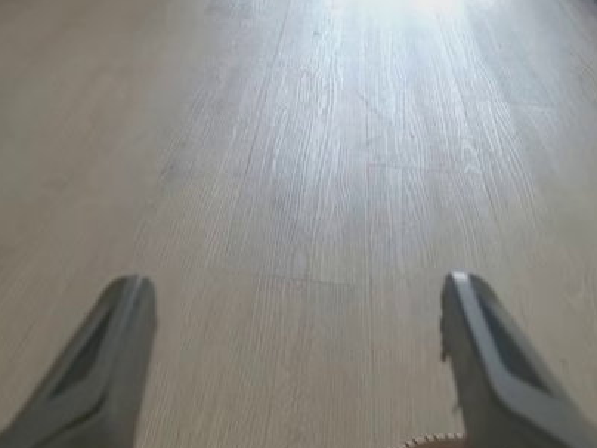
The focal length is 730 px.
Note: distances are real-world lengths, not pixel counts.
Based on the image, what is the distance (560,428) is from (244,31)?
1592mm

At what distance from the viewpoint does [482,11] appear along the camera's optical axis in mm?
1865

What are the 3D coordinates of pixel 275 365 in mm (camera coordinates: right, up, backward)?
(-25, -150, -767)

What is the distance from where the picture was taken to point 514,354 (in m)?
0.092

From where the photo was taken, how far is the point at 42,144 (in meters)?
1.118

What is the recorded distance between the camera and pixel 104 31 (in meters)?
1.532

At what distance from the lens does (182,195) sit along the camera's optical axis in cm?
102.5

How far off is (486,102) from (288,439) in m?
0.897

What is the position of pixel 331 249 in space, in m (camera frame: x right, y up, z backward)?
(0.043, -0.033, -0.947)

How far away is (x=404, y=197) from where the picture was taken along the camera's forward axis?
1.067 m

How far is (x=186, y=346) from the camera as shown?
0.781m

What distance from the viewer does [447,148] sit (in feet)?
3.961

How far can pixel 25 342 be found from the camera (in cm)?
77.0

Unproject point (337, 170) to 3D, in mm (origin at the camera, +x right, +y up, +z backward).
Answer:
(59, 83, -1113)
